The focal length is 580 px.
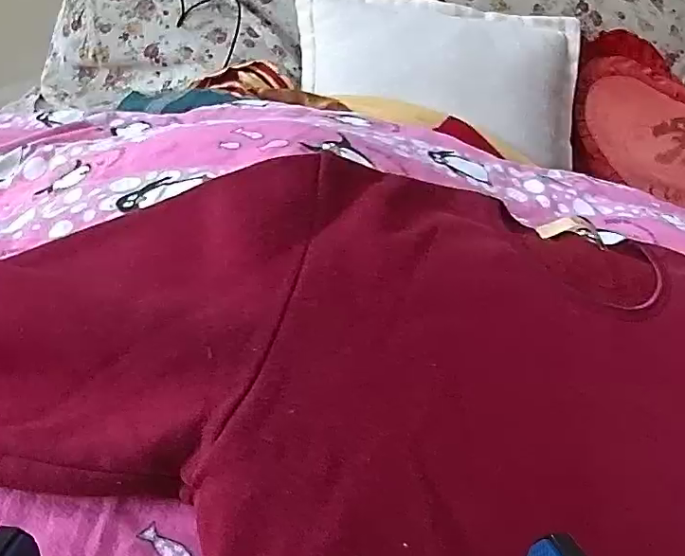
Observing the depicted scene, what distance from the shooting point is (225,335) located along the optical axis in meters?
0.229

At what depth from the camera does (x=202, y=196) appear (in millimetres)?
281

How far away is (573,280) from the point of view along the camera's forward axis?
0.932 feet

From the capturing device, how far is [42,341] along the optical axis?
219 millimetres

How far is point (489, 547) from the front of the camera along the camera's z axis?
0.191 metres

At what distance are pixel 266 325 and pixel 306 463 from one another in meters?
0.061

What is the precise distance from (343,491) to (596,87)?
2.707ft

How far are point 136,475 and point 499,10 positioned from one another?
0.854 meters

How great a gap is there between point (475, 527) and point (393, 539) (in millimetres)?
31

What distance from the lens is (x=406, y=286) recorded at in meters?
0.259

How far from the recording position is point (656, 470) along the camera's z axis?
20.8 cm

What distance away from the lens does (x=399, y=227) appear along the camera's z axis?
28.6 cm

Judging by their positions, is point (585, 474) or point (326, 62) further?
point (326, 62)

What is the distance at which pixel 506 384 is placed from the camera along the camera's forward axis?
0.232 meters

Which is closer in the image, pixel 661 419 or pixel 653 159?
pixel 661 419

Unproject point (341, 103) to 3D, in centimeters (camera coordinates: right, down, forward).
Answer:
(0.2, -21.9, 70.7)

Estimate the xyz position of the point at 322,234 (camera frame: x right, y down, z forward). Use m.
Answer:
(-0.009, -0.021, 0.273)

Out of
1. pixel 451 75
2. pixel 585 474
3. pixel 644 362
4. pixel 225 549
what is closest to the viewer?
pixel 225 549

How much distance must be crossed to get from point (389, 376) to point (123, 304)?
11.5 centimetres

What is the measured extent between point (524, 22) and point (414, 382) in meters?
0.743

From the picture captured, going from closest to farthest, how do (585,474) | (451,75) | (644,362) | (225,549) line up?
(225,549) < (585,474) < (644,362) < (451,75)

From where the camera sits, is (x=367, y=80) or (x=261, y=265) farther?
(x=367, y=80)

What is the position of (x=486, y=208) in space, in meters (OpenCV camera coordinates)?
(0.083, -0.042, 0.331)
